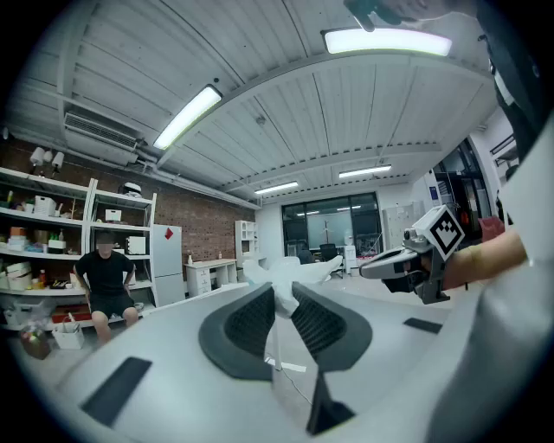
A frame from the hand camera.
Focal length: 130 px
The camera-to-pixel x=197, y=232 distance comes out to 3.0 m.
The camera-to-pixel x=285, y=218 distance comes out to 5.2 m.
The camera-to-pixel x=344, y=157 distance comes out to 2.4 m.
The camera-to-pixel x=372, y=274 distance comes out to 0.2 m.
